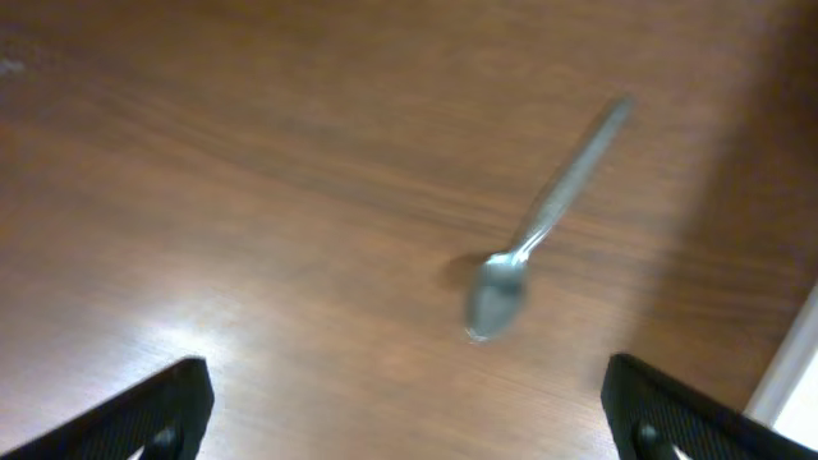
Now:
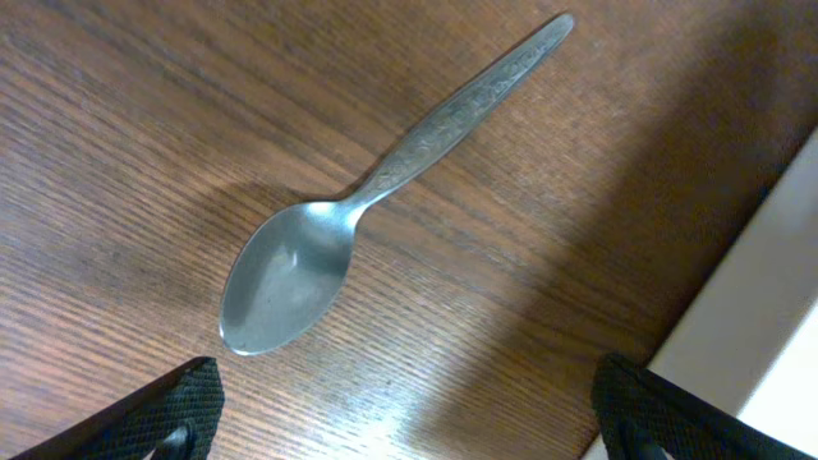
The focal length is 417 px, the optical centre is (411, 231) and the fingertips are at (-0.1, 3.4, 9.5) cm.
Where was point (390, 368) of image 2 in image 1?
[569, 342]
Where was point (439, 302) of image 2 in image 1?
[590, 296]
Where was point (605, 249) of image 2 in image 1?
[714, 235]
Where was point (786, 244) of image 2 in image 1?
out of view
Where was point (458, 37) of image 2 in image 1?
[551, 140]
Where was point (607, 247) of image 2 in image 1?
[716, 233]
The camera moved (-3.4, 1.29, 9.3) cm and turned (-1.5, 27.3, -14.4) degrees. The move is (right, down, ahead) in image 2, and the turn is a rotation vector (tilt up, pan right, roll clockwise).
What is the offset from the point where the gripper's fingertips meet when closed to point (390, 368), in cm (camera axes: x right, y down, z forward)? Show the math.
Same point in image 1: (569, 342)
Lens distortion: small
Corrected for the turn = (569, 342) rotated by (1.5, -27.3, 14.4) degrees = (336, 335)
Disparity in x = 336 - 390 = -54 px
Pixels from centre = 336 - 411 = -75 px
Depth = (focal length × move right - pixels from centre × move ahead) / disparity = (417 × (-3.4) - (-75) × 9.3) / (-54) = (-1417.8 - (-697.5)) / (-54) = -720.3 / (-54) = 13.3 cm
Right of the camera = (x - centre x) × depth / focal length = (390 - 411) × 13.3 / 417 = -0.7 cm
Down from the camera = (y - centre y) × depth / focal length = (368 - 231) × 13.3 / 417 = 4.4 cm
From the fingertips = (right, down, depth) - fingertips = (-0.7, 4.4, 13.3) - (-0.1, 3.4, 9.5) = (-0.6, 1.0, 3.8) cm
Between the fingers? no
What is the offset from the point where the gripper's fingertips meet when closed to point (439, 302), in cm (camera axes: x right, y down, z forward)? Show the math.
Same point in image 1: (590, 296)
Lens distortion: small
Corrected for the turn = (590, 296) rotated by (1.5, -27.3, 14.4) degrees = (365, 296)
Disparity in x = 365 - 439 = -74 px
Pixels from centre = 365 - 411 = -46 px
Depth = (focal length × move right - pixels from centre × move ahead) / disparity = (417 × (-3.4) - (-46) × 9.3) / (-74) = (-1417.8 - (-427.8)) / (-74) = -990 / (-74) = 13.4 cm
Right of the camera = (x - centre x) × depth / focal length = (439 - 411) × 13.4 / 417 = 0.9 cm
Down from the camera = (y - centre y) × depth / focal length = (302 - 231) × 13.4 / 417 = 2.3 cm
From the fingertips = (right, down, depth) - fingertips = (0.9, 2.3, 13.4) - (-0.1, 3.4, 9.5) = (1.0, -1.1, 3.9) cm
Between the fingers? no
